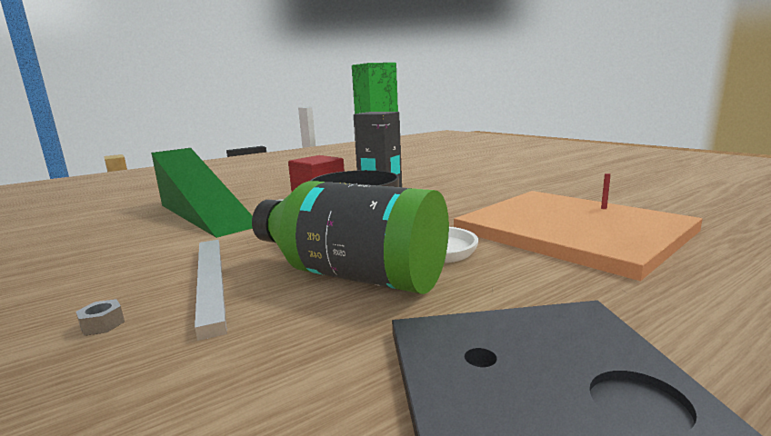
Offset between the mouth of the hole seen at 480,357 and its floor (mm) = 6
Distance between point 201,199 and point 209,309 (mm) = 210
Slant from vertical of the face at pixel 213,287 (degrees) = 90
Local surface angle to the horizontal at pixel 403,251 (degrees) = 81
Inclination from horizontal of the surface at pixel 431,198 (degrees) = 89
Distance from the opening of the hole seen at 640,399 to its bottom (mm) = 4
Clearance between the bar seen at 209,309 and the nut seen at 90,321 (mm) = 38
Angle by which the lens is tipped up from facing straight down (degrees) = 73
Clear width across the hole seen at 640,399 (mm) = 33
